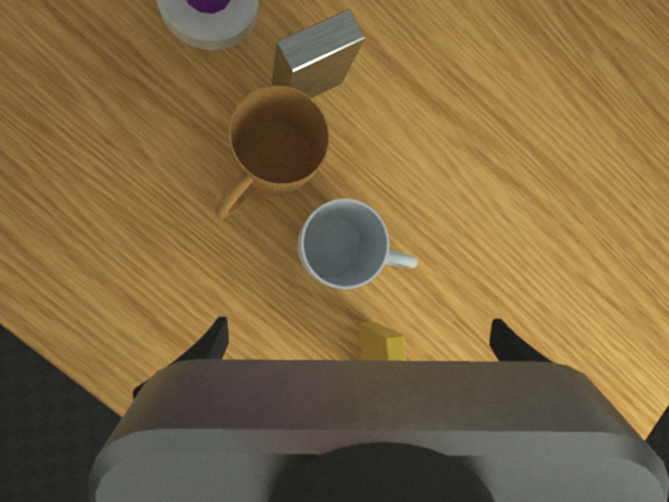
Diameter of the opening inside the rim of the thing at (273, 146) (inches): 2.9
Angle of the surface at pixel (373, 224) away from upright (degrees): 2
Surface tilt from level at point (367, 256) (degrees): 83
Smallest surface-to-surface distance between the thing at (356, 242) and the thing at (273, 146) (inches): 0.9
